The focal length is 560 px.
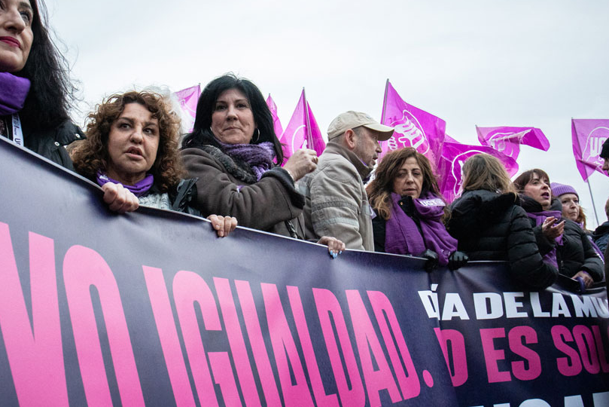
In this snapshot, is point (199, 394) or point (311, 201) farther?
point (311, 201)

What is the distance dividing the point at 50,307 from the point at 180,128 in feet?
4.84

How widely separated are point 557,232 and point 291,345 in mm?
2633

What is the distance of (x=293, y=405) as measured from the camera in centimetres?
194

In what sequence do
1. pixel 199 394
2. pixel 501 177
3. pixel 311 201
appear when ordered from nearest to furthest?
pixel 199 394
pixel 311 201
pixel 501 177

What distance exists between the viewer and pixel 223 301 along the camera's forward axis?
1.88 metres

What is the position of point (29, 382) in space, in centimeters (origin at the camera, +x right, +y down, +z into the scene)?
(-61, 40, 119)

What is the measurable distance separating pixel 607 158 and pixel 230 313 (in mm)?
3039

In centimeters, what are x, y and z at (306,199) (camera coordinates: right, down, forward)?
(1, -2, 321)

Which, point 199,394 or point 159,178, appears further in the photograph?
point 159,178

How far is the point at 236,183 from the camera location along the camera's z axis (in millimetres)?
2682

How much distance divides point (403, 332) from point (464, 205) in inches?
54.5

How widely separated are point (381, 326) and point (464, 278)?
90cm

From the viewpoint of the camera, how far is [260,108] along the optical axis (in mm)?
3105

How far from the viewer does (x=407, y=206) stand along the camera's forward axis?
144 inches

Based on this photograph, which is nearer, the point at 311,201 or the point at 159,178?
the point at 159,178

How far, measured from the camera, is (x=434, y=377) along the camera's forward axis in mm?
2649

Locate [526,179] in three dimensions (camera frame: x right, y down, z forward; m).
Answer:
(1.84, -0.20, 4.75)

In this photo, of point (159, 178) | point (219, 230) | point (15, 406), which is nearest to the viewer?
point (15, 406)

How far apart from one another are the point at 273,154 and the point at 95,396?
1.83 m

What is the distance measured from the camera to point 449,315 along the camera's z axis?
9.96 feet

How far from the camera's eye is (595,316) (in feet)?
12.5

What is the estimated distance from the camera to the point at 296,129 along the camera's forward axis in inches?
420
